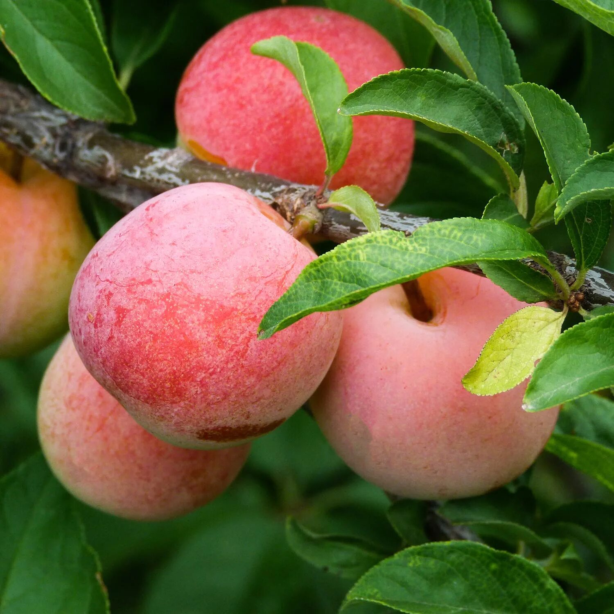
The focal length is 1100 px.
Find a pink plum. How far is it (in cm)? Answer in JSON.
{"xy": [198, 317], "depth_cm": 21.4}
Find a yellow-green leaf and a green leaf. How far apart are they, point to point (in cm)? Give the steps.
Yellow-green leaf: at (514, 351), depth ≈ 21.3 cm
Green leaf: at (393, 264), depth ≈ 19.2 cm
Offset across the image ≈ 3.0 cm
Depth offset = 21.3 - 19.2 = 2.1 cm
Distance = √(offset across the image² + depth offset²) = √(3.0² + 2.1²) = 3.7 cm
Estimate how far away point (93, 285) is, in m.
0.22
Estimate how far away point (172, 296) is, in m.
0.21
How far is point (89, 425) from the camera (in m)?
0.27
